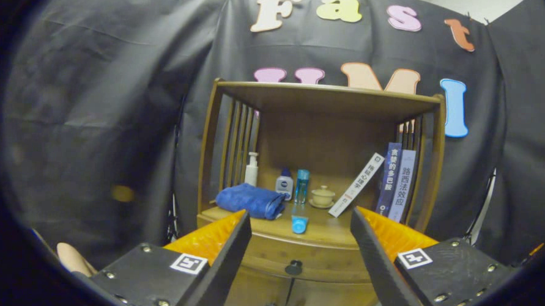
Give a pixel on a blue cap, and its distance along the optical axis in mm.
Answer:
(300, 224), 427 mm

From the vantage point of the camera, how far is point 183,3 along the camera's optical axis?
692mm

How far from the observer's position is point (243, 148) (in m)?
0.688

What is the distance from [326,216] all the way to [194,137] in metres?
0.645

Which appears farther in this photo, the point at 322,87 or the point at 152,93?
the point at 152,93

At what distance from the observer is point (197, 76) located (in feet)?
2.772

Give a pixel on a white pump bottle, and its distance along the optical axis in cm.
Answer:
(251,169), 69.8 cm

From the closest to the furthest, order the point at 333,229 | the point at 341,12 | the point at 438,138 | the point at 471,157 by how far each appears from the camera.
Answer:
the point at 438,138 → the point at 333,229 → the point at 471,157 → the point at 341,12

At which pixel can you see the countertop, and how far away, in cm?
(326,225), 49.0 cm

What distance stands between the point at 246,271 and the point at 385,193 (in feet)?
1.387

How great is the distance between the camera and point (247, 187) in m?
0.605

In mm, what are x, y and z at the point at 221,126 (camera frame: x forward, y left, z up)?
(851, 227, 130)

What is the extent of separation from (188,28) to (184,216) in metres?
1.045

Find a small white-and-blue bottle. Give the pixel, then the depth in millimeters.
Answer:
(284,184), 692 millimeters

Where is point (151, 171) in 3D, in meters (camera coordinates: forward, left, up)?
(0.750, 0.527, -0.102)

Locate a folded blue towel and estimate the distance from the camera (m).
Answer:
[250, 200], 0.509 m

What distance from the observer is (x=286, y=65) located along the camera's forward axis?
0.799m

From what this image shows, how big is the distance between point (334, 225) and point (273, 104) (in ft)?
1.499

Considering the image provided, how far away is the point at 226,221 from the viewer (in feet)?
0.424

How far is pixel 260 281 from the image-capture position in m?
0.413

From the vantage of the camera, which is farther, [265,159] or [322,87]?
[265,159]

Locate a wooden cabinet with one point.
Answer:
(326, 153)

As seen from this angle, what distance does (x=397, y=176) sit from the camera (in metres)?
0.418
